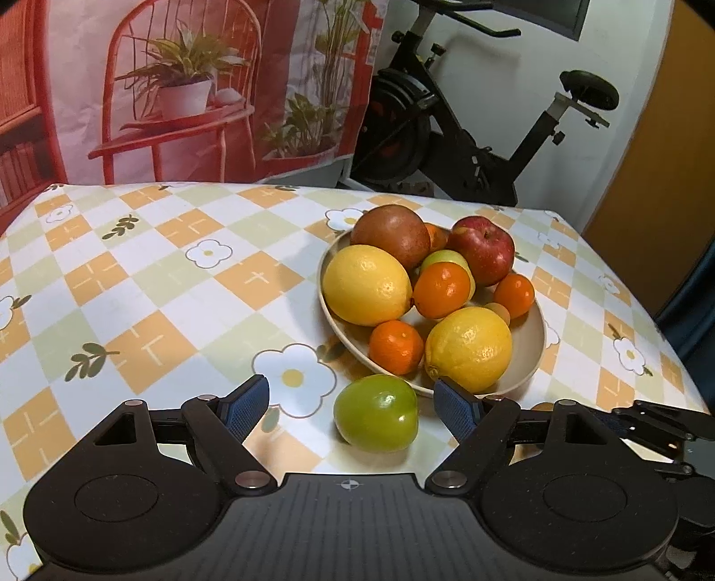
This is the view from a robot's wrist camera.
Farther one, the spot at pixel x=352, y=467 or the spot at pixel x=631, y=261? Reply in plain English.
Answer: The spot at pixel x=631, y=261 is further.
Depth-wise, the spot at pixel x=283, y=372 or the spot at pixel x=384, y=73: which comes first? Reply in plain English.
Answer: I'd say the spot at pixel x=283, y=372.
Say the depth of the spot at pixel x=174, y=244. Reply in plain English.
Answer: Looks like 28.4 cm.
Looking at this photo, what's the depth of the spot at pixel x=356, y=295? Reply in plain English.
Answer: Approximately 21.6 cm.
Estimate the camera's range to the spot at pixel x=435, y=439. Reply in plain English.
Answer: Depth: 19.7 cm.
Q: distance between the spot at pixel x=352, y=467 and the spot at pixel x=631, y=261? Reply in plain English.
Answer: Close to 85.6 cm.
